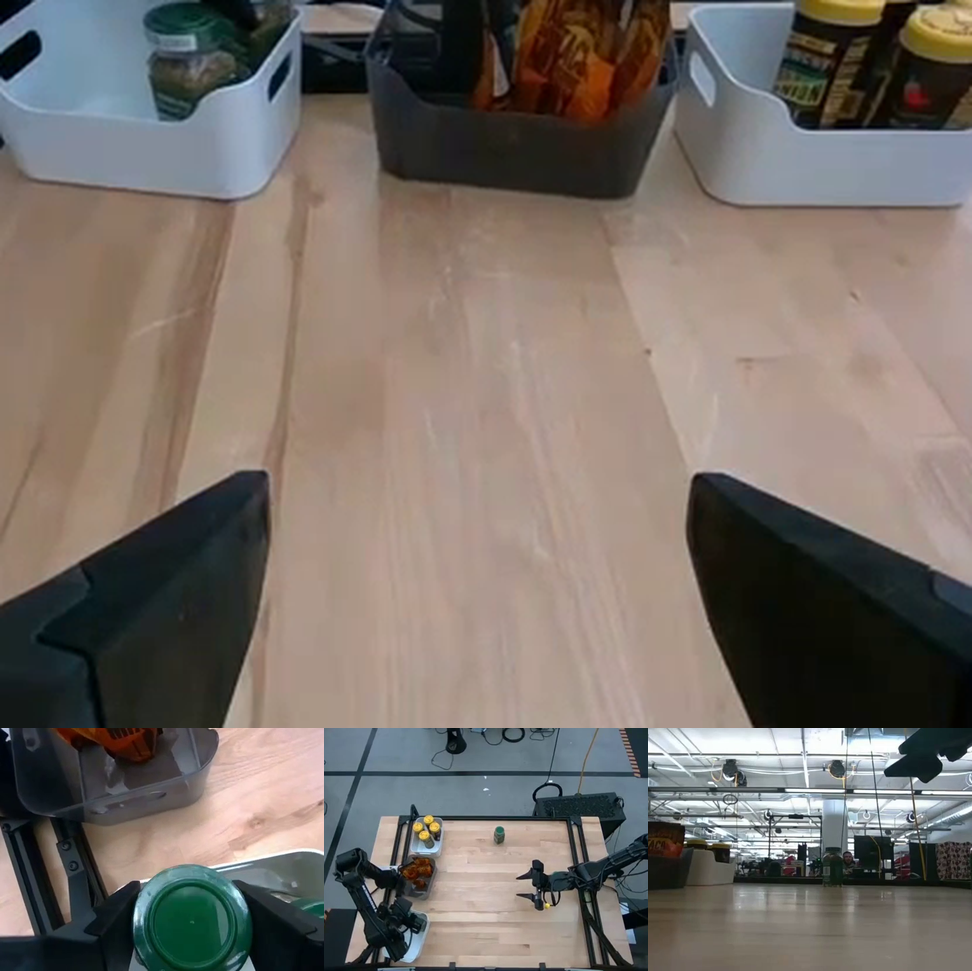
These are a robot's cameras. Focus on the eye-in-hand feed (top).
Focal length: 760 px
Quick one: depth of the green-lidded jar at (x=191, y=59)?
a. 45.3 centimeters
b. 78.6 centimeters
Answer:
a. 45.3 centimeters
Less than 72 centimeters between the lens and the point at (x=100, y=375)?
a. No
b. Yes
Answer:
b. Yes
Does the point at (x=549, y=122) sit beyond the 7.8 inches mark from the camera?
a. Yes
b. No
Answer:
a. Yes
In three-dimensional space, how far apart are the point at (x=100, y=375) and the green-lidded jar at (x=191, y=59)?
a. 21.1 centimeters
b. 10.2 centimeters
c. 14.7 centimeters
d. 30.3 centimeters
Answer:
a. 21.1 centimeters
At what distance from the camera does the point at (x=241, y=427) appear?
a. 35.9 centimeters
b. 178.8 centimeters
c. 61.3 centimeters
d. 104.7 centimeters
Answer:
a. 35.9 centimeters
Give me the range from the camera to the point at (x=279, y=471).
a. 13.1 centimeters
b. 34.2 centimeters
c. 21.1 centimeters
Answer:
b. 34.2 centimeters
